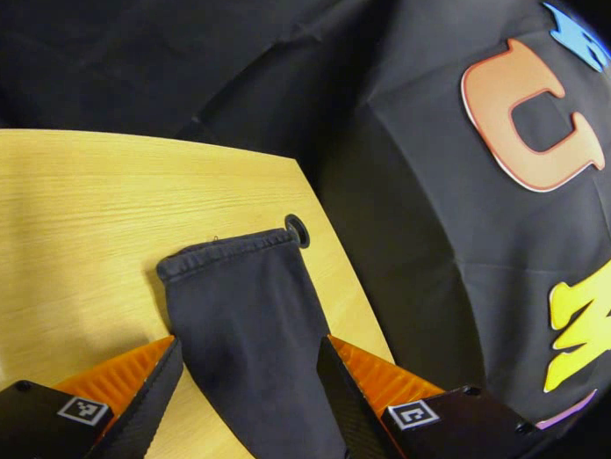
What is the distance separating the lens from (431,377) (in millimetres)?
484

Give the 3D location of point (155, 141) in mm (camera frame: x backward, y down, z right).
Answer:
(-237, -101, -145)

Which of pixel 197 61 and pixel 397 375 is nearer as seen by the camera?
pixel 397 375

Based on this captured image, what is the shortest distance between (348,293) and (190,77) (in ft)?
1.855

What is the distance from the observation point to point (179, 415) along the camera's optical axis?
0.438 ft

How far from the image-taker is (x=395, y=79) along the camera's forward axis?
41.6cm

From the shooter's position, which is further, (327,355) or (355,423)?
(327,355)

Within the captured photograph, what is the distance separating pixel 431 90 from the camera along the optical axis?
1.312ft

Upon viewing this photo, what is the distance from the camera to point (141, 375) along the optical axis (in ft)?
0.281

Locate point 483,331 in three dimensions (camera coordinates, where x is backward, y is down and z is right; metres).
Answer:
(-0.418, 0.209, 0.342)

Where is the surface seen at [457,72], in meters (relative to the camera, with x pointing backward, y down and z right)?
(-0.374, -0.310, 0.287)

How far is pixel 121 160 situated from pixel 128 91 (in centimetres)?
41.9

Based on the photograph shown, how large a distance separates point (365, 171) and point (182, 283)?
384 millimetres

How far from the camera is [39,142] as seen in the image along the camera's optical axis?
0.125 m

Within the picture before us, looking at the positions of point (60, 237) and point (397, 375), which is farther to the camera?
point (60, 237)

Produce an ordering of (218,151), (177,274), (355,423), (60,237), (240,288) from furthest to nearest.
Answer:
(218,151) > (240,288) > (177,274) > (60,237) > (355,423)

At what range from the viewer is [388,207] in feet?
1.533

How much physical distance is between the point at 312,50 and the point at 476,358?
77.5cm

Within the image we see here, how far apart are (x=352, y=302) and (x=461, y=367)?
307mm

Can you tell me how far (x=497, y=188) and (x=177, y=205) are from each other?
46.4 cm

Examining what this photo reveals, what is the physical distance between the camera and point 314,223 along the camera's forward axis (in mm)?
469

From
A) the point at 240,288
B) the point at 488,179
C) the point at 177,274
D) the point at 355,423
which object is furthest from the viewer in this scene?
the point at 488,179

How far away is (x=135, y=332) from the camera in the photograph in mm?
143
